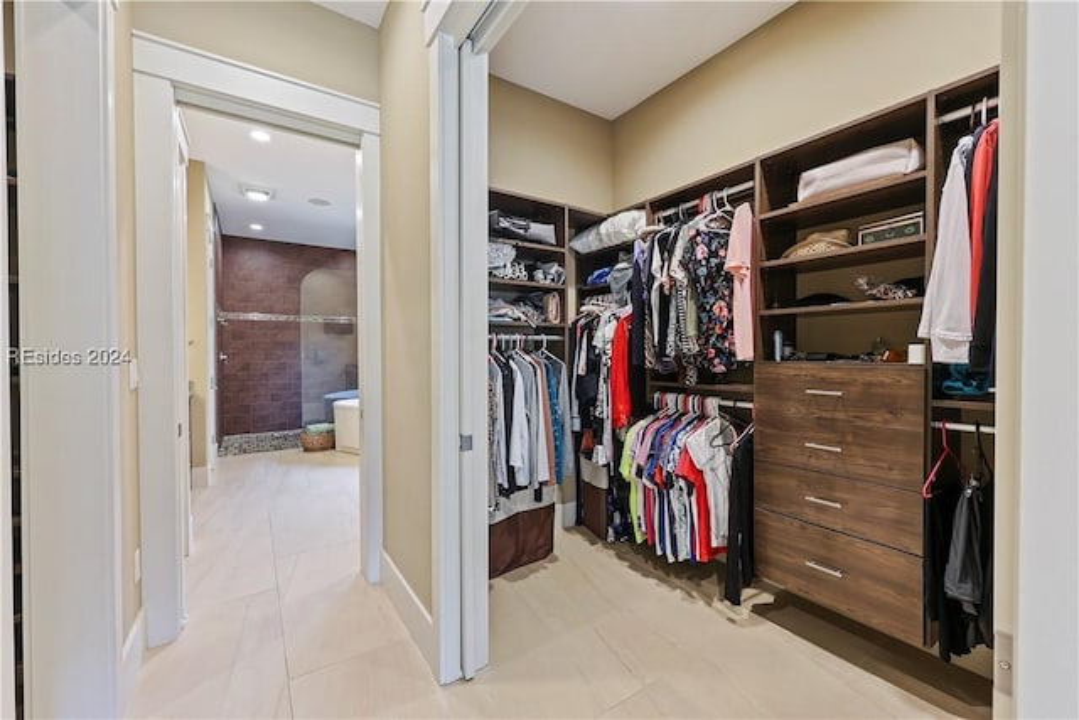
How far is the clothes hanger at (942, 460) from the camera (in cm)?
150.0
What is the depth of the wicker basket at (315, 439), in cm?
499.2
